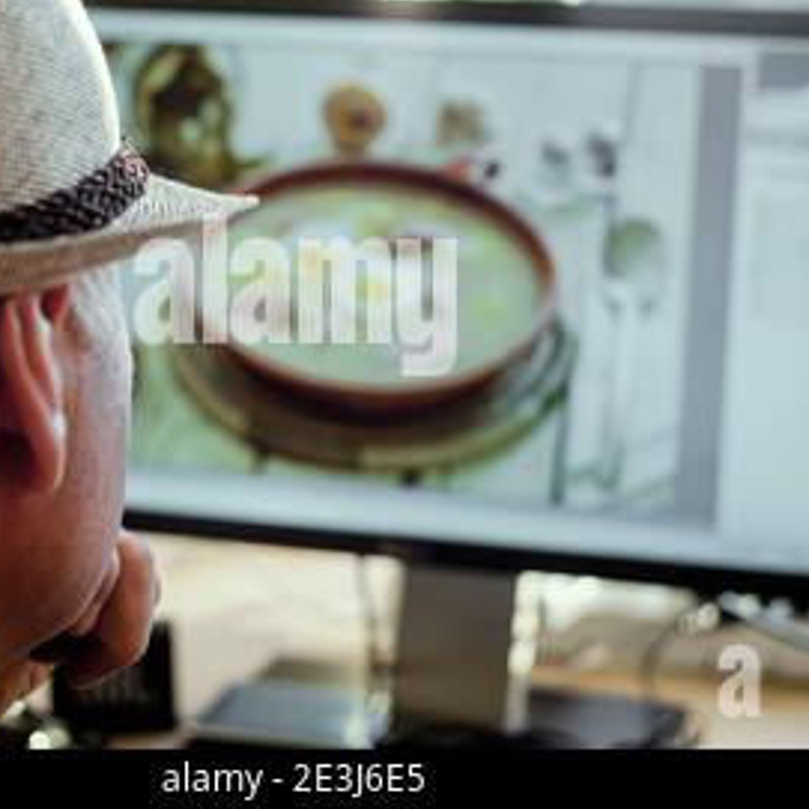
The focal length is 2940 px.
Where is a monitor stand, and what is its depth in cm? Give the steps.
Position in the image: (437, 685)
Endpoints: (198, 720), (682, 714)
Span in the image = √((682 - 198)² + (720 - 714)²) = 484 px
Real span ≈ 29.7 cm
Distance from the camera = focal length × real span / span in the image = 2940 × 29.7 / 484 = 180.4 cm
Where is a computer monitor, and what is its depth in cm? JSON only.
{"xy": [637, 261], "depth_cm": 170.4}
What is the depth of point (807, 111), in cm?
167.3
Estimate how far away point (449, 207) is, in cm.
173.2
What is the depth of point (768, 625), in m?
1.91
